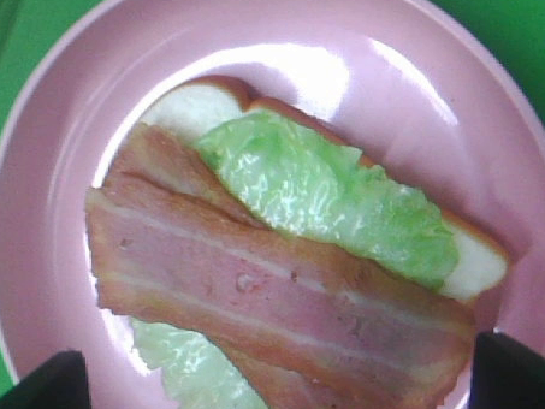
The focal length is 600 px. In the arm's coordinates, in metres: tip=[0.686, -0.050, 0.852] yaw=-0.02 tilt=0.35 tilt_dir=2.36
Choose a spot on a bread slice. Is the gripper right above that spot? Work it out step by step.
Bread slice: pixel (205, 101)
Spot straight below the gripper: (318, 306)
Error right in the image ≈ -0.040 m
Error up in the image ≈ 0.063 m
Image right, in the arm's axes = (cos(yaw), sin(yaw)) = (cos(-0.02), sin(-0.02)) = (1.000, -0.020)
Image up, in the arm's axes = (-sin(yaw), cos(yaw)) = (0.020, 1.000)
Move = error right × image right + error up × image up = -0.040 × (1.000, -0.020) + 0.063 × (0.020, 1.000) = (-0.039, 0.064) m
New position = tip + move = (0.686, -0.050) + (-0.039, 0.064) = (0.647, 0.014) m
Length of the move = √((-0.039)² + 0.064²) = 0.075 m
Lined up (within 0.02 m)? 0.075 ≥ 0.02, so no
